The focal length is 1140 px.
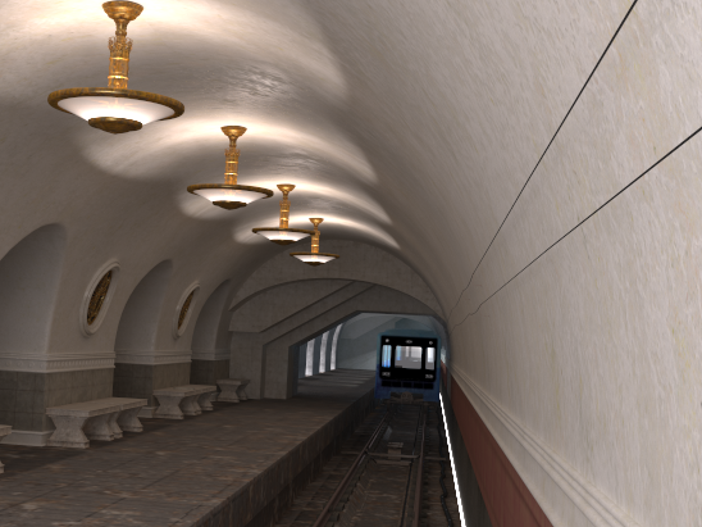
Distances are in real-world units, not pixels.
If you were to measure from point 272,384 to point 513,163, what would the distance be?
25.9m

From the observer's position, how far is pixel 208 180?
16.4 metres

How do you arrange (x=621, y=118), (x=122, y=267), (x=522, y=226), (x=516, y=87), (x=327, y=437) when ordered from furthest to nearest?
(x=327, y=437) → (x=122, y=267) → (x=522, y=226) → (x=516, y=87) → (x=621, y=118)

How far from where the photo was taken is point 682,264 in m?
2.06

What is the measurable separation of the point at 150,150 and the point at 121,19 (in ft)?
17.4

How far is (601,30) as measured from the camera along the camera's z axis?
222 cm

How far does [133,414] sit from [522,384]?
12.7 metres

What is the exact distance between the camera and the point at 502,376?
25.4ft

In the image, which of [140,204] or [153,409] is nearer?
[140,204]

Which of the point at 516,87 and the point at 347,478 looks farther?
the point at 347,478

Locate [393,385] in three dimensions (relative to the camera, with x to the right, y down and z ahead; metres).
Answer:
(1.43, 4.12, 38.79)

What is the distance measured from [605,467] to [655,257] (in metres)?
1.13

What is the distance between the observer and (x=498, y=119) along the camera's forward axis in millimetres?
4180

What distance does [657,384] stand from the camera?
244 cm

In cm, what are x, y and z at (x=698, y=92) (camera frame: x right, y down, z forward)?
(51, -25, 172)

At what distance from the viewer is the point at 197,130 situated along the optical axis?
1310 cm

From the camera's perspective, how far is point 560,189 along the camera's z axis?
3.35m

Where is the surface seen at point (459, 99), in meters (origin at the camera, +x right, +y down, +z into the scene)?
(0.46, -0.71, 4.97)

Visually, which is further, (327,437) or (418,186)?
(327,437)

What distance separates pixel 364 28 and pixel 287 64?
3.08 meters

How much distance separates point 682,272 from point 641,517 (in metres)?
0.87

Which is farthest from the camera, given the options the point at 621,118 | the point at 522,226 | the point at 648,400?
the point at 522,226

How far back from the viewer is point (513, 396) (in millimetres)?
6843
